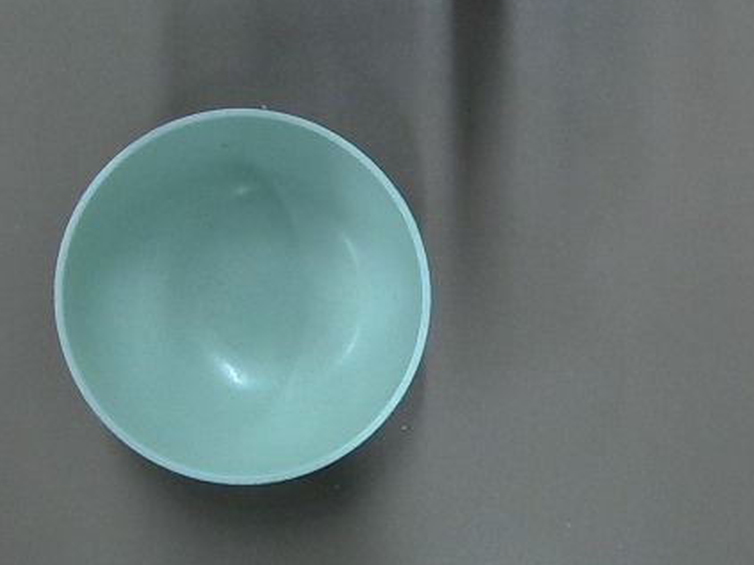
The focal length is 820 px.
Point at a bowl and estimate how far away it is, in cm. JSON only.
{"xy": [241, 278], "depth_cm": 35.1}
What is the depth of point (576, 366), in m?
0.355
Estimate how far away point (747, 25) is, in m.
0.355
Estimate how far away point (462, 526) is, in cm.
35.6
